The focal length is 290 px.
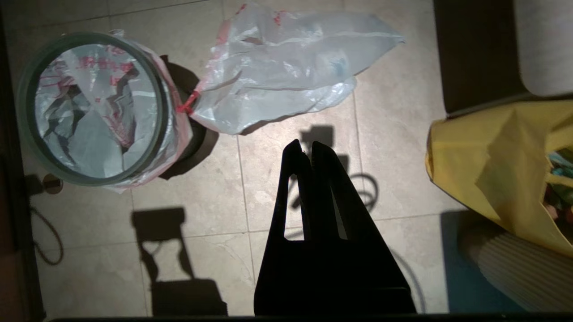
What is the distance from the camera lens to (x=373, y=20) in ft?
2.107

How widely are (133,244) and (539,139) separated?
0.883 m

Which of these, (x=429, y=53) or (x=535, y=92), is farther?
(x=429, y=53)

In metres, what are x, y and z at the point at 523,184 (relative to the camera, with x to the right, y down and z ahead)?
(0.374, 0.035, 0.454)

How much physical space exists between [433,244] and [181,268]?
64.9 cm

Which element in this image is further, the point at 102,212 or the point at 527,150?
the point at 102,212

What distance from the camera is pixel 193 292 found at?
765 mm

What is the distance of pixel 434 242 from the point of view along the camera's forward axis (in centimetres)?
71.5

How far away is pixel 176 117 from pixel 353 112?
1.367 feet

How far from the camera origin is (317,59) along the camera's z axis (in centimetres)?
59.7

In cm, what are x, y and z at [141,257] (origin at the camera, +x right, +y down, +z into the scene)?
(-39.3, 25.6, 77.4)

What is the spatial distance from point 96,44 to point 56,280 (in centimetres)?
69.9

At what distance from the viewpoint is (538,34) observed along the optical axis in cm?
33.3

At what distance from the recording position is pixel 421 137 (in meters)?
0.701

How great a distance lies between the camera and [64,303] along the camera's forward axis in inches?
31.25

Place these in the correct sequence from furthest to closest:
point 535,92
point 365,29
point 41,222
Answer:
point 41,222
point 365,29
point 535,92

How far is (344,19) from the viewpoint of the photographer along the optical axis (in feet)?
2.065
